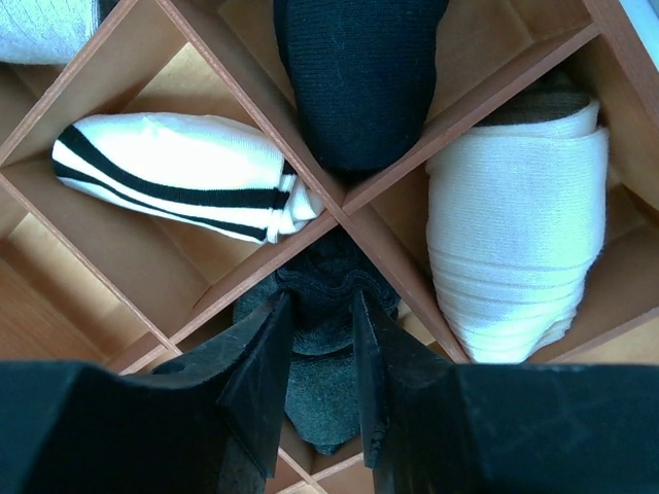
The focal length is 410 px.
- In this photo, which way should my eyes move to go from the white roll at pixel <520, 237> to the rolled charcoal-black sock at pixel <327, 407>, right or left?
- Left.
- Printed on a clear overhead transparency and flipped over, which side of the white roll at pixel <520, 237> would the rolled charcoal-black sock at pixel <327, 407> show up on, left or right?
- Right.
